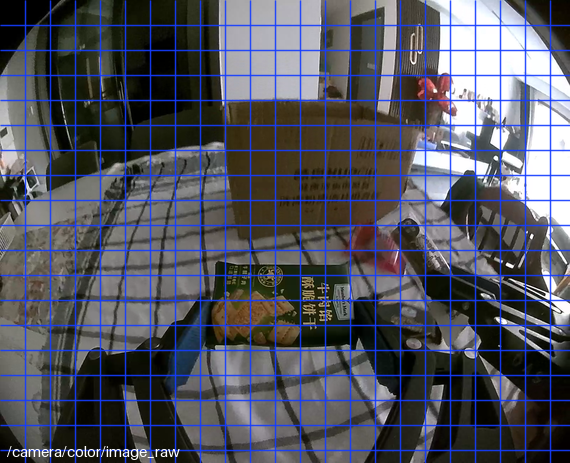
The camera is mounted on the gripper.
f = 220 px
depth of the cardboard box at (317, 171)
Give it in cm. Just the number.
22.4

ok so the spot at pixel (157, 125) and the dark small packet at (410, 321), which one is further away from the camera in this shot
spot at pixel (157, 125)

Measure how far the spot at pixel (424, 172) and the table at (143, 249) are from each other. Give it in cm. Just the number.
292.4

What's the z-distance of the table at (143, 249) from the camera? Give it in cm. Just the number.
26.3

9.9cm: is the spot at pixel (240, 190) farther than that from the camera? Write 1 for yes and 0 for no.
1

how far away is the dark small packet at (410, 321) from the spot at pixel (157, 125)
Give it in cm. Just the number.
81.1

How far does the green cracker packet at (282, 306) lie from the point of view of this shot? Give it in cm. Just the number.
10.7

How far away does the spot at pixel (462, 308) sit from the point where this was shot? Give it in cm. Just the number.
9.2

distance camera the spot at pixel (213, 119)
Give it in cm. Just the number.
58.9

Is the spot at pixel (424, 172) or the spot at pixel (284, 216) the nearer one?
spot at pixel (284, 216)

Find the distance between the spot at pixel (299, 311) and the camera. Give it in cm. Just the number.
10.6

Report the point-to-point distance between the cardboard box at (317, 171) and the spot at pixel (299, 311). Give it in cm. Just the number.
16.5

